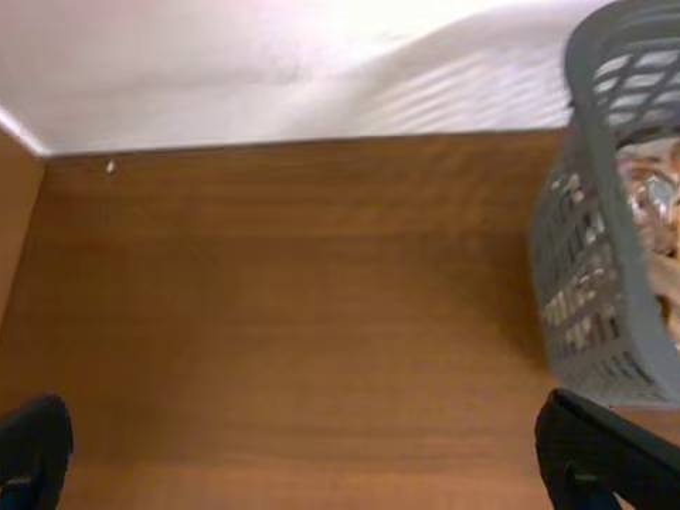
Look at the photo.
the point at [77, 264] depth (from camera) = 61.2 cm
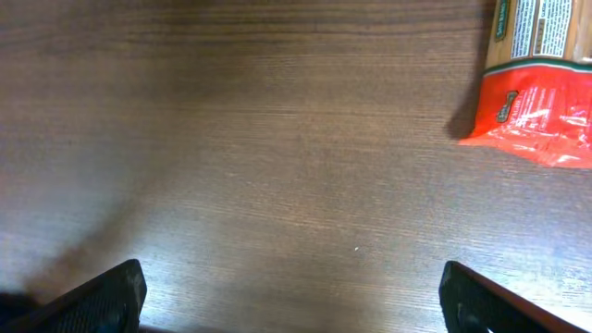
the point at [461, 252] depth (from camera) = 25.6 cm
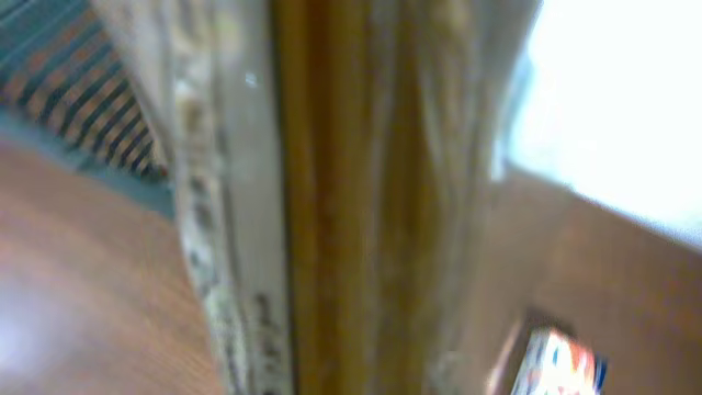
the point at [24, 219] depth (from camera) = 51.4 cm
